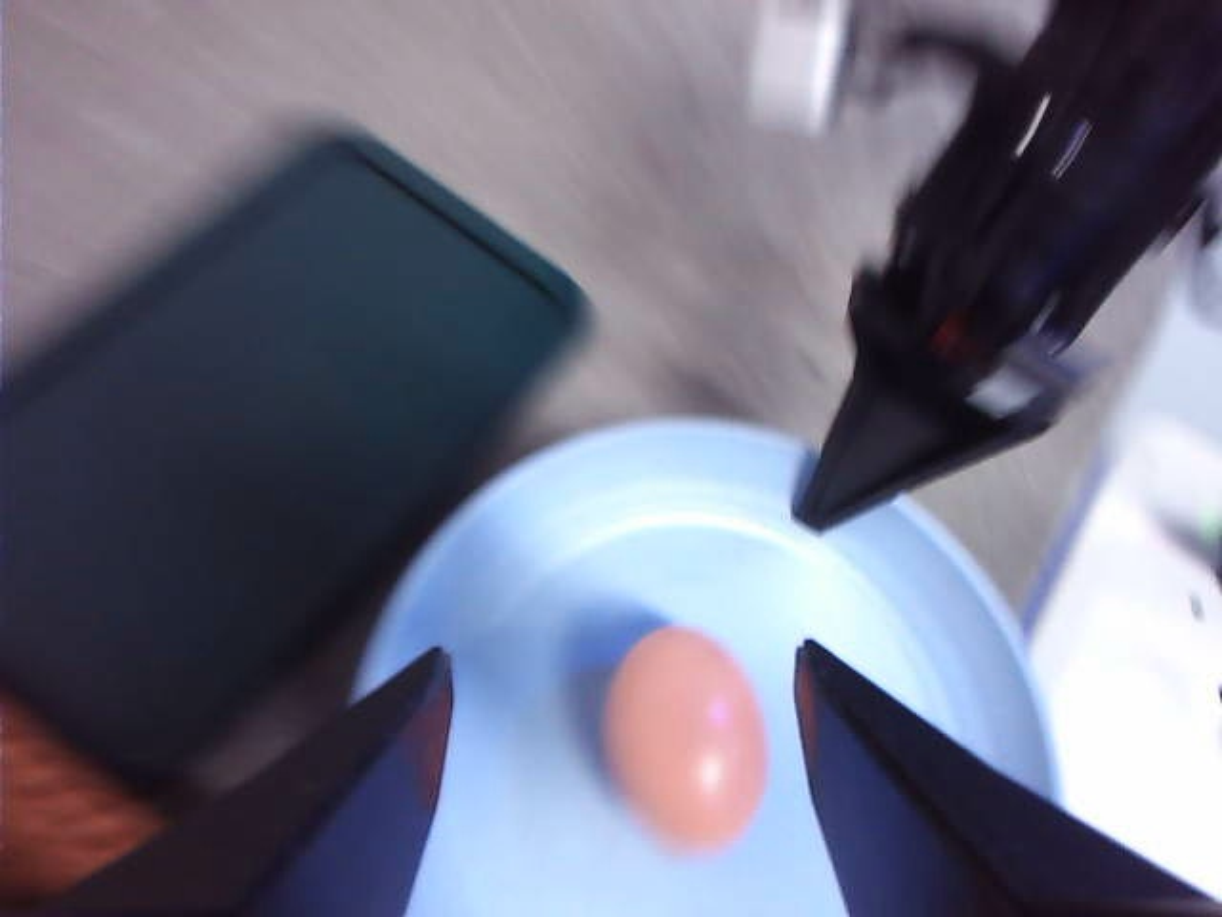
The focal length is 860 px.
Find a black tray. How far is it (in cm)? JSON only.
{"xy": [251, 440], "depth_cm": 33.3}
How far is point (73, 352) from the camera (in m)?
0.337
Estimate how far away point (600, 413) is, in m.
0.366
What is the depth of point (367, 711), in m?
0.103
